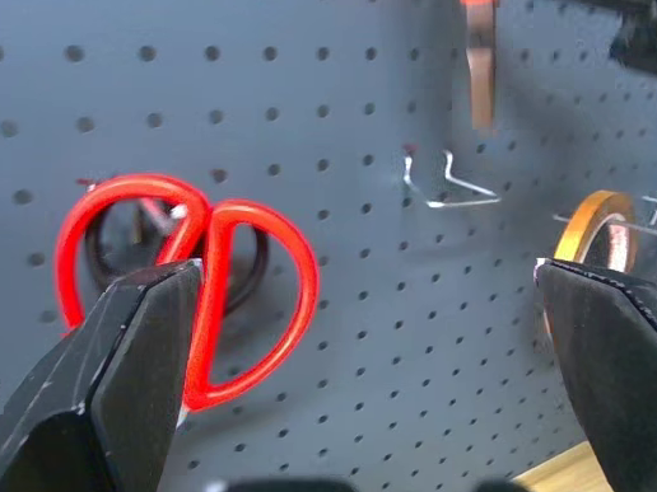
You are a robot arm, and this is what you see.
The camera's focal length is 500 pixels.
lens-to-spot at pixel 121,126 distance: 20.7 cm.
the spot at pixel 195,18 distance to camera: 20.8 cm.
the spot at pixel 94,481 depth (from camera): 6.5 cm.
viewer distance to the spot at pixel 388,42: 25.0 cm.
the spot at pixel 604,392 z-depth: 8.3 cm.
